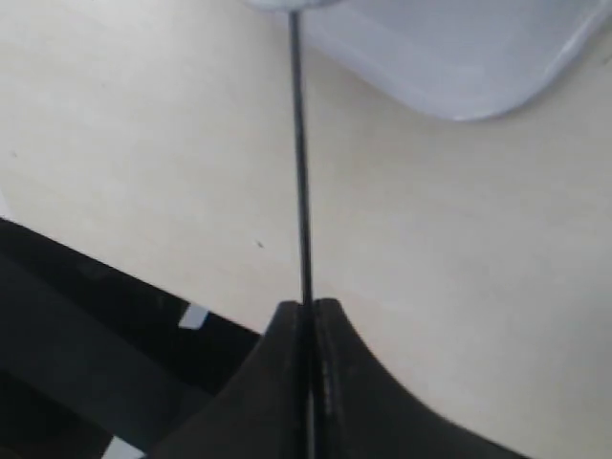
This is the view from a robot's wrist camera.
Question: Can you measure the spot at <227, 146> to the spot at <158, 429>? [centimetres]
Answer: 26.2 centimetres

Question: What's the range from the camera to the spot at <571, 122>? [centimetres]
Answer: 15.3 centimetres

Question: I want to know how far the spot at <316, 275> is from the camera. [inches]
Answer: 8.1 inches

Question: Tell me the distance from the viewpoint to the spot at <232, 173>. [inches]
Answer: 8.0 inches

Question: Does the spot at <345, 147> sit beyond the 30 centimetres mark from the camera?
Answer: No

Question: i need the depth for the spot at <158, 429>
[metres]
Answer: 0.358 metres

